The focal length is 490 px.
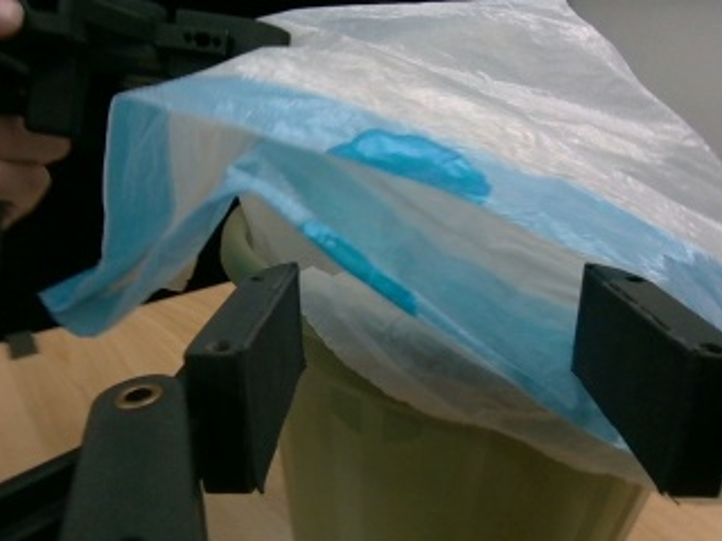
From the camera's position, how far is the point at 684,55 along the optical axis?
56.69 inches

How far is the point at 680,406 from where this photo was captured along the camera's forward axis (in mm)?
64

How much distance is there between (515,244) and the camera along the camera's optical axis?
130 millimetres

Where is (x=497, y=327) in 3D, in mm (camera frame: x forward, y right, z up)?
(129, 37, -15)

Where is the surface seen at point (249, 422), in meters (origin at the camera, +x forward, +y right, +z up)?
(0.075, -0.017, -0.023)

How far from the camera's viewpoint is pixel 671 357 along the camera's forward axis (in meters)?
0.07

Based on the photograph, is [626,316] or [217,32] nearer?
[626,316]

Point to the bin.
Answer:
[404, 463]

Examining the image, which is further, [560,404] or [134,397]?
[560,404]

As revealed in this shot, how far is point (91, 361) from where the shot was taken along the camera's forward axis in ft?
1.47

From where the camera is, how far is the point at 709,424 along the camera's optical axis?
63 millimetres

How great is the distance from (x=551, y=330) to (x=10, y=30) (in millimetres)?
184

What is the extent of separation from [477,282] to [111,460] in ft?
0.32

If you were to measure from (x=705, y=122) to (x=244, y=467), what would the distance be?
5.971 ft

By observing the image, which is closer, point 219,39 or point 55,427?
point 219,39

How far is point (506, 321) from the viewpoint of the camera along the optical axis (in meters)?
0.13

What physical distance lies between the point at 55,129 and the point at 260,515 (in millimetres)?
239

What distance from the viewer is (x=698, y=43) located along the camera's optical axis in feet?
4.62

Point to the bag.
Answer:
(506, 145)
